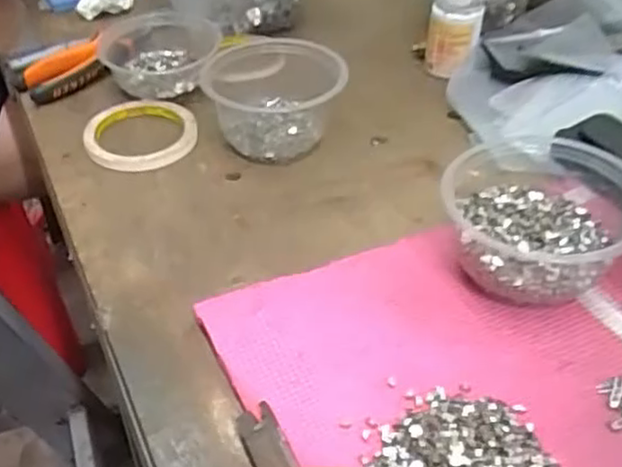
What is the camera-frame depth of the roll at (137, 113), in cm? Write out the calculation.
Edges: (82, 135), (198, 135)
Actual size across the view: about 10.2 cm
Size in pixels = 198 - 82 = 116 px
Focal length: about 710 px
Distance = focal length * actual size / size in pixels = 710 * 10.2 / 116 = 62.4 cm
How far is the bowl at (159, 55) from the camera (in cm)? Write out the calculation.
Edges: (99, 47), (218, 47)
Actual size across the view: about 11.7 cm
Size in pixels = 218 - 99 = 119 px
Distance = focal length * actual size / size in pixels = 710 * 11.7 / 119 = 69.8 cm
